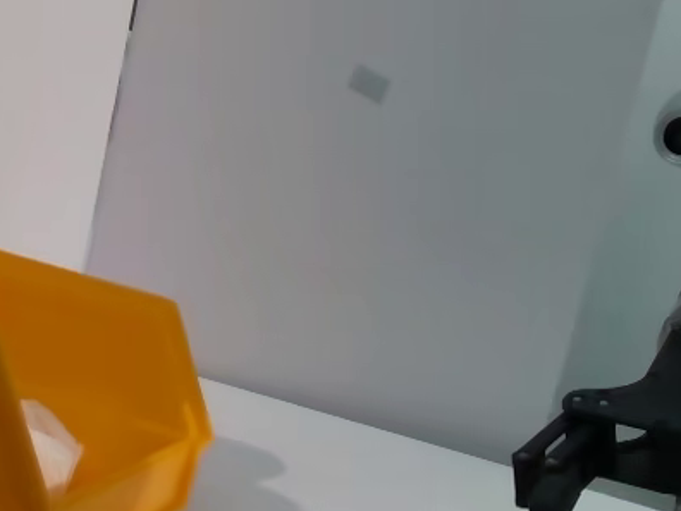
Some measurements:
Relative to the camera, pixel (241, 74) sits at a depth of 84cm.
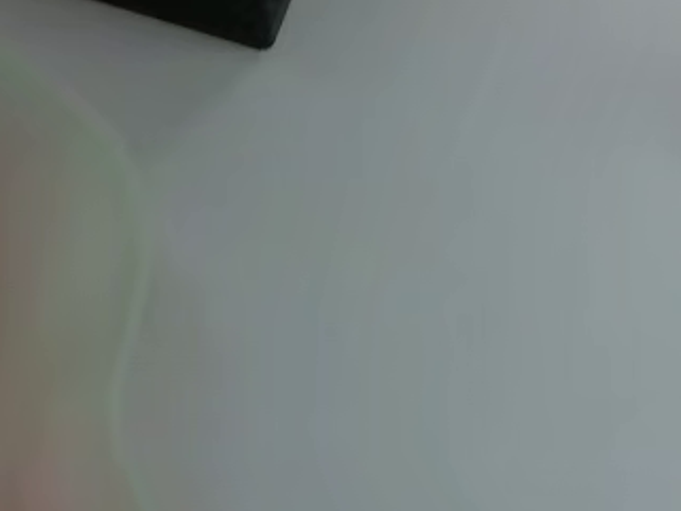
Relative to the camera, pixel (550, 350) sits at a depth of 22cm.
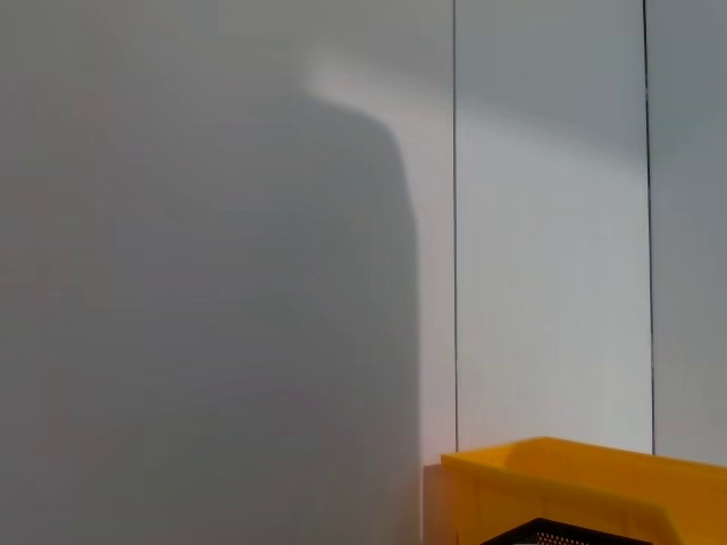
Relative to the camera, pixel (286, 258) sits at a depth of 49cm.
